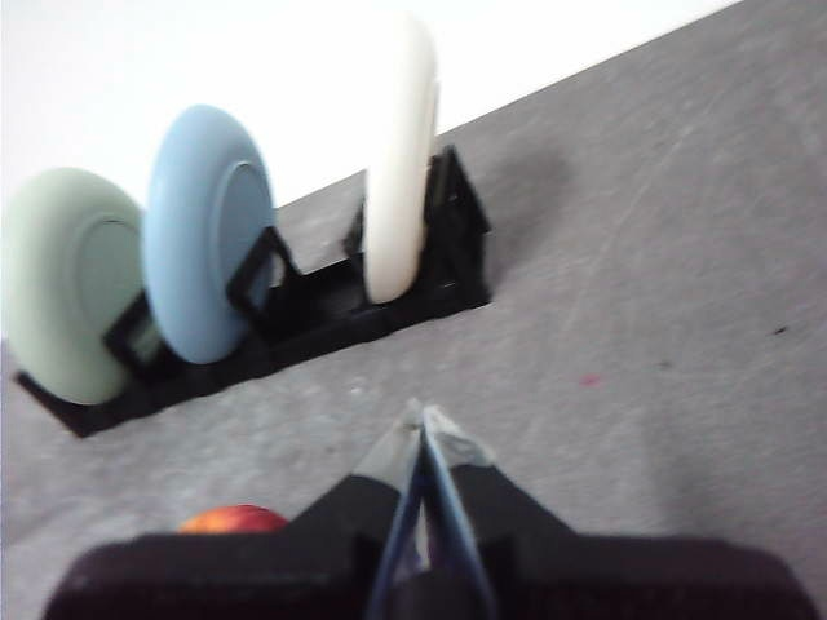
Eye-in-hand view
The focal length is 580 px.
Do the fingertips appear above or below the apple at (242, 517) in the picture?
above
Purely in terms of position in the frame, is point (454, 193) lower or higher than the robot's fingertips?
higher
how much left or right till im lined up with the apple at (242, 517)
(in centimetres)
7 centimetres to the left
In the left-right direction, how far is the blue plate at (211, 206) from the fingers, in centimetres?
14 centimetres to the left
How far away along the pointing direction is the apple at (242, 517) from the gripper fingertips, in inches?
3 inches
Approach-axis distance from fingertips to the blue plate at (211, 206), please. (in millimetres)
263 millimetres
